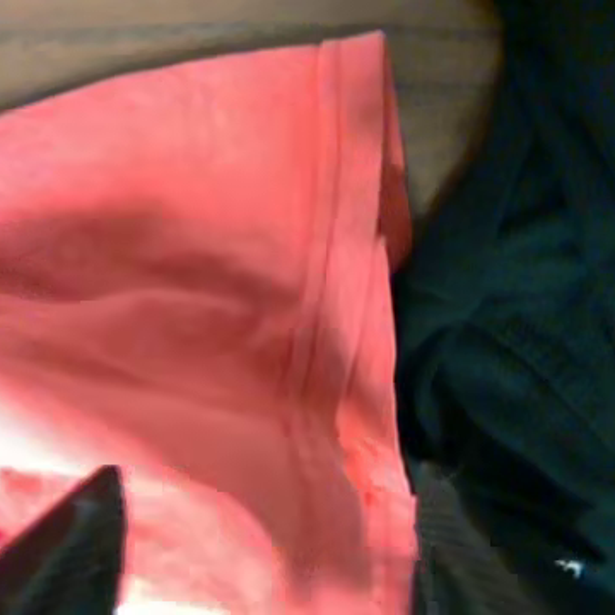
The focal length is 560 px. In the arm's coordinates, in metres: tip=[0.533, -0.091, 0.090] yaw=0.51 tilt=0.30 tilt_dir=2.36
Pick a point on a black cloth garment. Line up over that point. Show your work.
Black cloth garment: at (607, 289)
Where the gripper would land: (289, 381)
Error right in the image: about 0.094 m
Error up in the image: about 0.030 m
Image right, in the arm's axes = (cos(yaw), sin(yaw)) = (cos(0.51), sin(0.51)) = (0.873, 0.488)
Image up, in the arm's axes = (-sin(yaw), cos(yaw)) = (-0.488, 0.873)
Move = error right * image right + error up * image up = 0.094 * (0.873, 0.488) + 0.030 * (-0.488, 0.873) = (0.067, 0.072) m
Target = tip + move = (0.533, -0.091) + (0.067, 0.072) = (0.600, -0.019) m
Length of the move = sqrt(0.067^2 + 0.072^2) = 0.098 m
Lined up before the move (within 0.02 m)? 0.098 >= 0.02, so no
